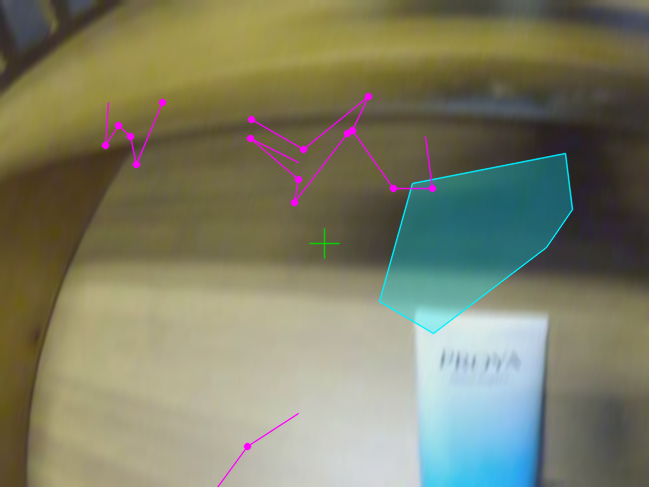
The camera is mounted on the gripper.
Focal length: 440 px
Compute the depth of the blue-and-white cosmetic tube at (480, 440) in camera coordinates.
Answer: around 98 mm
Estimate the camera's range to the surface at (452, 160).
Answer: around 212 mm
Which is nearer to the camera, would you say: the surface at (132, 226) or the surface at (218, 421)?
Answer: the surface at (218, 421)
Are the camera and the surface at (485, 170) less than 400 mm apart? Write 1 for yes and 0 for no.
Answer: 1
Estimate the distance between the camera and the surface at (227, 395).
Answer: around 171 mm
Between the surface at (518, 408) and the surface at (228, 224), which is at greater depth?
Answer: the surface at (228, 224)
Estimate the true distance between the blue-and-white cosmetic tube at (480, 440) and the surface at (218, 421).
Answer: around 111 mm
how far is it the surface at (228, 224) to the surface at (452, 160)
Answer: around 117 mm
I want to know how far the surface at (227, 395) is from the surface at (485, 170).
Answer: around 165 mm
